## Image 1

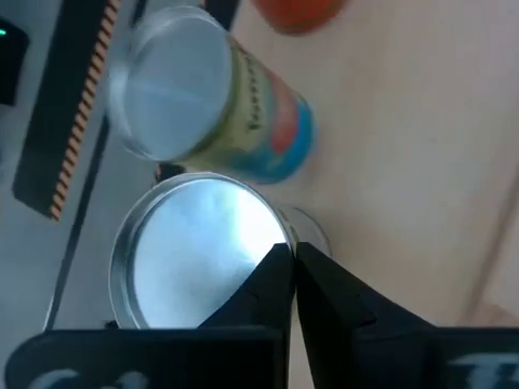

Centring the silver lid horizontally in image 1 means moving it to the right.
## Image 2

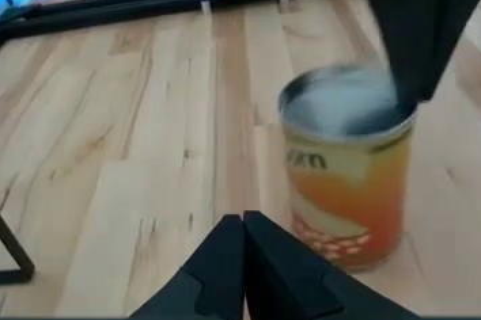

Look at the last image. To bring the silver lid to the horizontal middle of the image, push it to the left.
